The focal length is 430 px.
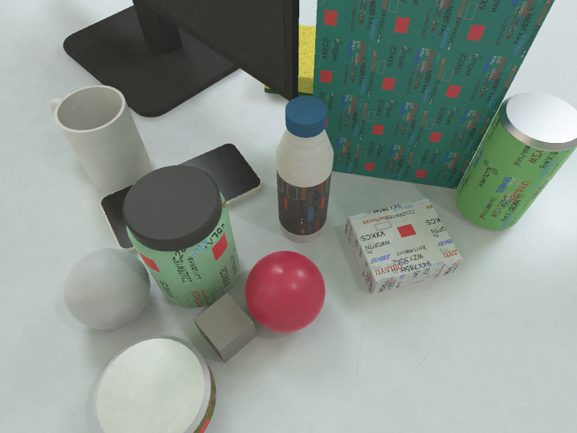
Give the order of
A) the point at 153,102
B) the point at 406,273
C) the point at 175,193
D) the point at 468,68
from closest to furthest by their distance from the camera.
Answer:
the point at 175,193 < the point at 468,68 < the point at 406,273 < the point at 153,102

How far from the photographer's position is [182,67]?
555 mm

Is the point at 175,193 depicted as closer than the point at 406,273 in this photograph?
Yes

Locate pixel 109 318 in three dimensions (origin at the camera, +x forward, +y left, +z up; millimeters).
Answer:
(331, 139, -79)

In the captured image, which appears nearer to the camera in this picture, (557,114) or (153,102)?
(557,114)

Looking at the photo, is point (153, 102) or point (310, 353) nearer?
point (310, 353)

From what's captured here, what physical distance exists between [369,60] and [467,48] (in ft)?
0.241

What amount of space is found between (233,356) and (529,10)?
338 mm

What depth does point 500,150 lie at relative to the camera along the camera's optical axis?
1.147 feet

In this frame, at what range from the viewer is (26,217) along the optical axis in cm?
43.7

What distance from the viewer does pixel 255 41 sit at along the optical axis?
1.286 feet

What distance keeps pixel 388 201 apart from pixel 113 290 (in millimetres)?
275

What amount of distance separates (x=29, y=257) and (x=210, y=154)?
0.205 meters

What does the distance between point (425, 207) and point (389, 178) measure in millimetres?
66

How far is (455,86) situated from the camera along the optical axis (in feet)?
1.147

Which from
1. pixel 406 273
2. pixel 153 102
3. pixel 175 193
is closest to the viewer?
pixel 175 193

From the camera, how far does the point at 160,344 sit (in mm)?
327

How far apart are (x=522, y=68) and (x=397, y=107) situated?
11.77 inches

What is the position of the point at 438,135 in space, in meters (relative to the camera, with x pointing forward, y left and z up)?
(0.396, -0.139, 0.075)

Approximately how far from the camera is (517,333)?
1.198 ft

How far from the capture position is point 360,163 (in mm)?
448

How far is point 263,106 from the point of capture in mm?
527

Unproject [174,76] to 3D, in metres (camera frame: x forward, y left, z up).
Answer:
(0.544, 0.146, 0.179)
